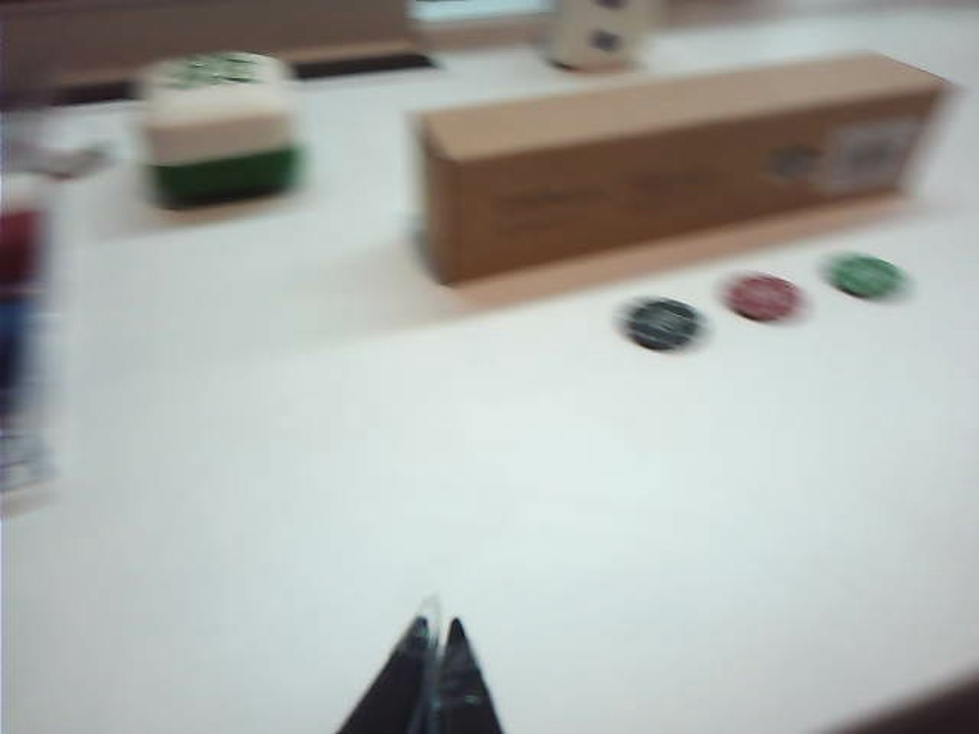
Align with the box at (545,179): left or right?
Right
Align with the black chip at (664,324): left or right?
Right
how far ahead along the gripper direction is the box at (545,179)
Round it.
About 27 cm
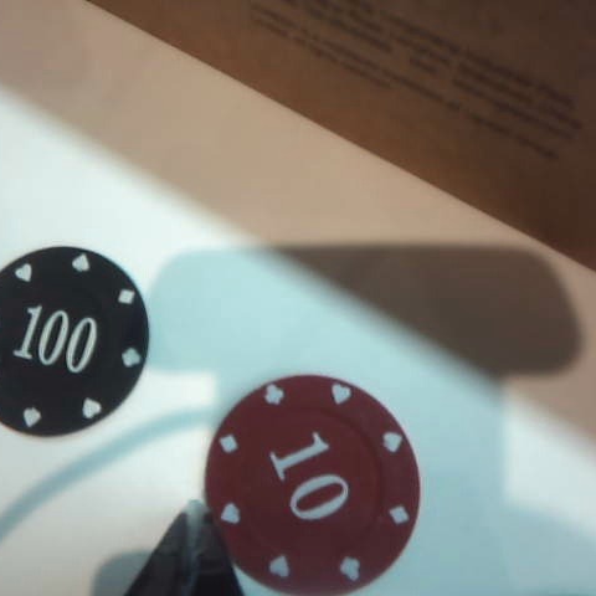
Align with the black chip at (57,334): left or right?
Left
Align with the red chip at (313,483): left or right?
Right
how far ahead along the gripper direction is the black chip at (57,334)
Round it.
About 3 cm
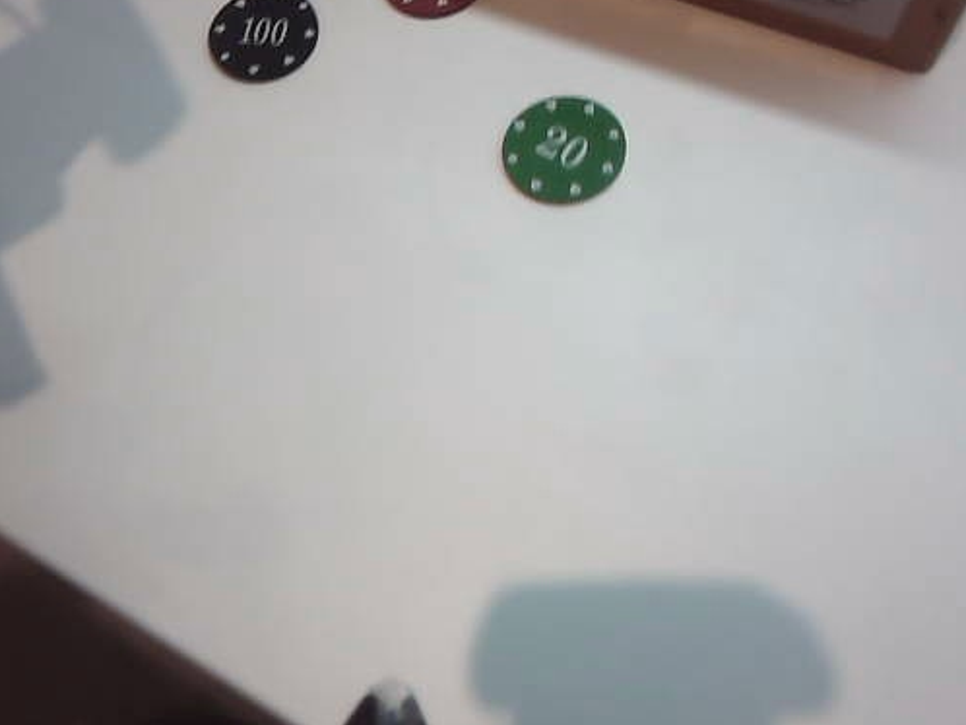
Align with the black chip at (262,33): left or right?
Left
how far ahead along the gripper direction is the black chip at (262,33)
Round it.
About 25 cm
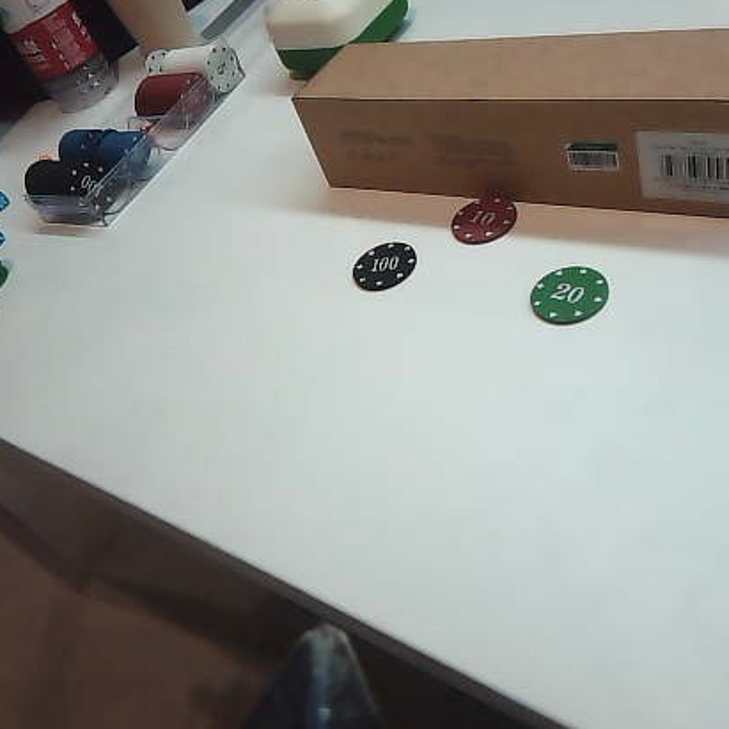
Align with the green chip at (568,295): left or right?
Right
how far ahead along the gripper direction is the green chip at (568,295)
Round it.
About 29 cm
